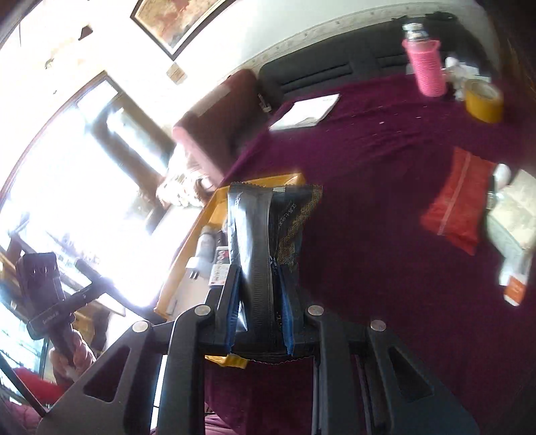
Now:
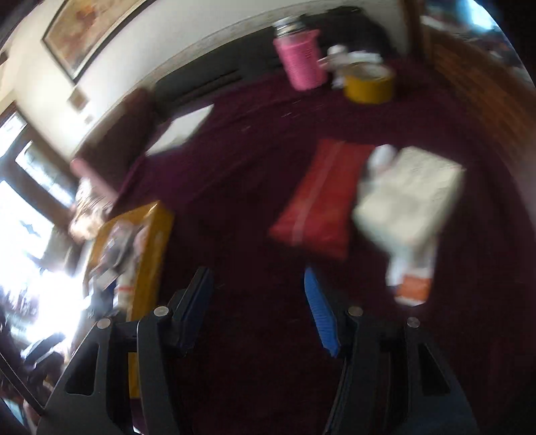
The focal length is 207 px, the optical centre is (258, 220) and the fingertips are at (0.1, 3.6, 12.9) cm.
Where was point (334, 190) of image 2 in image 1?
[470, 194]
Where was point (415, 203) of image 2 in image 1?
[528, 217]
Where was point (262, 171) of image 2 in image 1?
[404, 166]
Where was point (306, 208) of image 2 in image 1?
[451, 205]
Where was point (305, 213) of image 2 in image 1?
[450, 210]
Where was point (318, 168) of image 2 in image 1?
[457, 173]
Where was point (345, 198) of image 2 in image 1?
[479, 203]
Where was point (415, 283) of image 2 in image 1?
[517, 286]
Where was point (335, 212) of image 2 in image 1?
[472, 213]
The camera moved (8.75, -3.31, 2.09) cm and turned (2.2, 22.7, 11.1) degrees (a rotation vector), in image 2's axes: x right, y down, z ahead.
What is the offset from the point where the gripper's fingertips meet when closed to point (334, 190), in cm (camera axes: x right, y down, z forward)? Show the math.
Match in image 1: (470, 194)
Lens distortion: too large to triangulate
Depth ≈ 21.2 cm
Right of the camera ≈ 8.2 cm
Down from the camera ≈ -3.2 cm
From the fingertips = (right, down, depth) - fingertips = (8.2, -3.2, 21.2) - (0.1, 3.6, 12.9) = (8.1, -6.8, 8.3) cm
Between the fingers? no
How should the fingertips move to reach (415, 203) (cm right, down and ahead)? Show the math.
Match in image 1: (528, 217)
Lens distortion: too large to triangulate
Depth ≈ 14.4 cm
Right of the camera ≈ 13.9 cm
Down from the camera ≈ -1.4 cm
From the fingertips = (right, down, depth) - fingertips = (13.9, -1.4, 14.4) - (0.1, 3.6, 12.9) = (13.8, -5.0, 1.5) cm
Between the fingers? no
